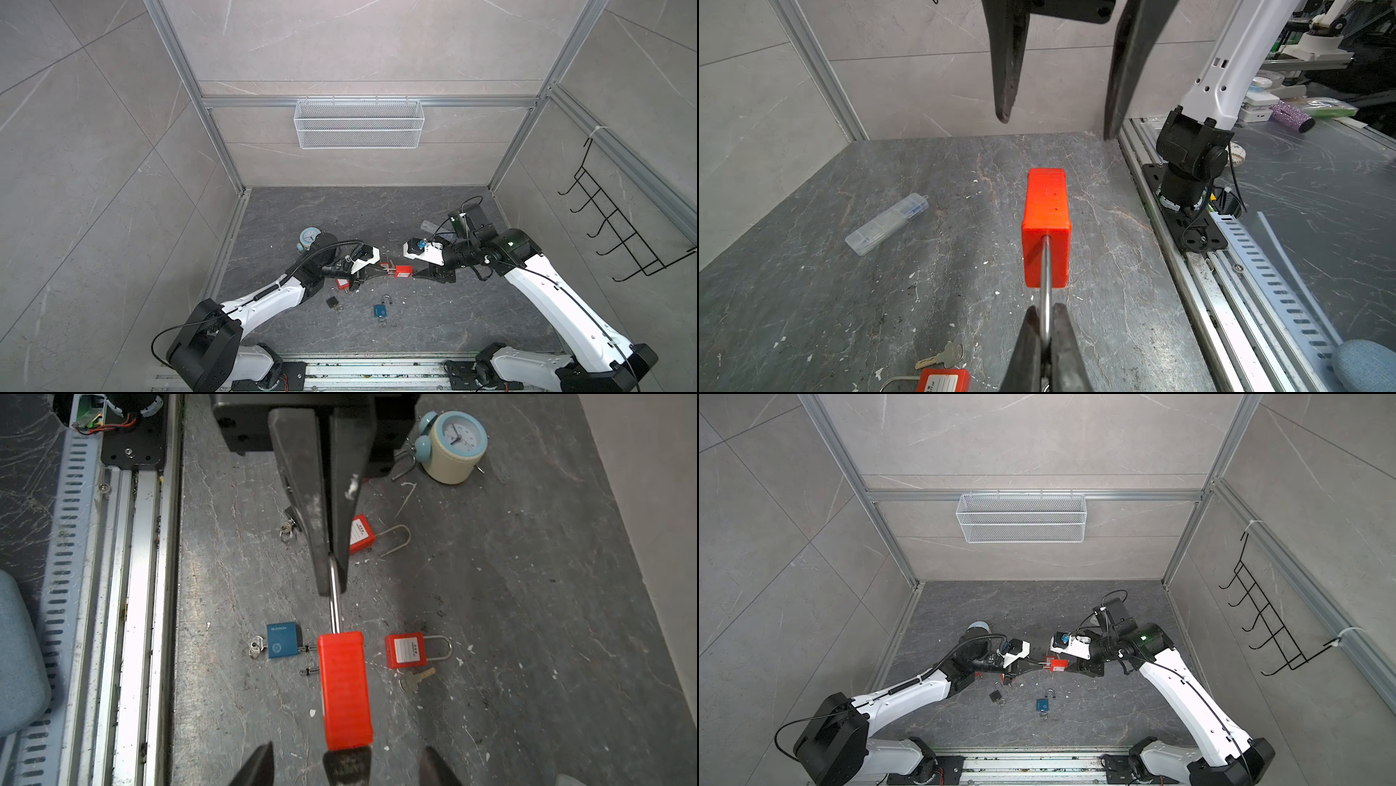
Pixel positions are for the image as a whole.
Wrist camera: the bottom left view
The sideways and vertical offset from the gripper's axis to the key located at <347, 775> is zero centimetres right and four centimetres down.
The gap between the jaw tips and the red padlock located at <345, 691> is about three centimetres.
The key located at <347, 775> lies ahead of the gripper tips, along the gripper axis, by two centimetres.
